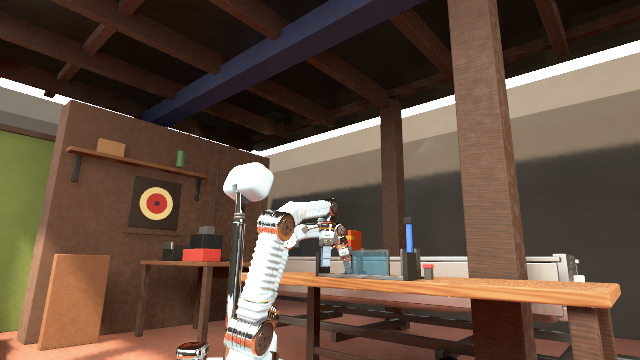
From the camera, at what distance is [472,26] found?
241.3 centimetres

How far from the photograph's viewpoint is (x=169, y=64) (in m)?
4.971

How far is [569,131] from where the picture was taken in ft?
17.061

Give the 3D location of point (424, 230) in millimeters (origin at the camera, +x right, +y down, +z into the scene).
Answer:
(1882, 909, 6390)

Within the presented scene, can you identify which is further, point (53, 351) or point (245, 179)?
point (53, 351)

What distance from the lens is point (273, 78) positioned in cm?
530.3

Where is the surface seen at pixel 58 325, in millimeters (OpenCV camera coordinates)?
(-2573, 1432, 3492)

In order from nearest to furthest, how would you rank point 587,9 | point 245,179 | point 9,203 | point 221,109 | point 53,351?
point 245,179 < point 53,351 < point 587,9 < point 9,203 < point 221,109

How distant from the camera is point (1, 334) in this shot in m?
4.067

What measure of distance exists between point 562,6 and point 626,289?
3550mm

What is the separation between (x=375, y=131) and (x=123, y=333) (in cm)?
615.3

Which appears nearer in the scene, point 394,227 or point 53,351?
point 53,351

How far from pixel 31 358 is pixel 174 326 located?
177.8cm

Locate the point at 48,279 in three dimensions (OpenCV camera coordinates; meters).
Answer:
(-2.908, 1.066, 3.801)

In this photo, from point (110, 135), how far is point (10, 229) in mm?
1653

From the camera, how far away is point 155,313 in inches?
180.30

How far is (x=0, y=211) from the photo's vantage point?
4.313 metres

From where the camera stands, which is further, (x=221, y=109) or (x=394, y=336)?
(x=221, y=109)

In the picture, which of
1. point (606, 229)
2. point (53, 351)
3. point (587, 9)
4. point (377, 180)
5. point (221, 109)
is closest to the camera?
point (53, 351)

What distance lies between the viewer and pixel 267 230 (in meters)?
1.143

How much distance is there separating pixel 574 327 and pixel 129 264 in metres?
4.600

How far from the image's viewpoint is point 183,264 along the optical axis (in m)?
3.602

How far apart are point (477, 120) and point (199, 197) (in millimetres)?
4161
